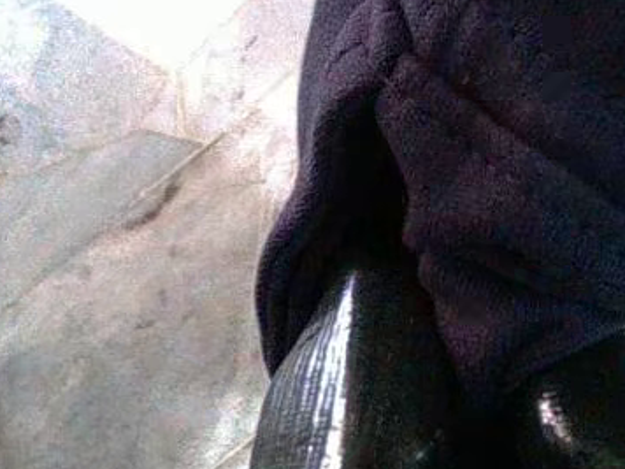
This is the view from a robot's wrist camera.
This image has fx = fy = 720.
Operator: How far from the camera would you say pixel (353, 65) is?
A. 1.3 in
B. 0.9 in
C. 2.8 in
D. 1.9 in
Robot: C
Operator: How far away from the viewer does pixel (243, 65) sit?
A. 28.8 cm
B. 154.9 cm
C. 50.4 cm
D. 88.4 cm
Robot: D
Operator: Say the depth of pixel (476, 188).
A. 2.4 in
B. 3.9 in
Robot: A
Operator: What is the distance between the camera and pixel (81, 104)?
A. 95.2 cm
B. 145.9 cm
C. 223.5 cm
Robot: A
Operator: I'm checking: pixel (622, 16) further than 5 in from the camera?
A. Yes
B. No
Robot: B
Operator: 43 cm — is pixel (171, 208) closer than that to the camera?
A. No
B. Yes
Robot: A
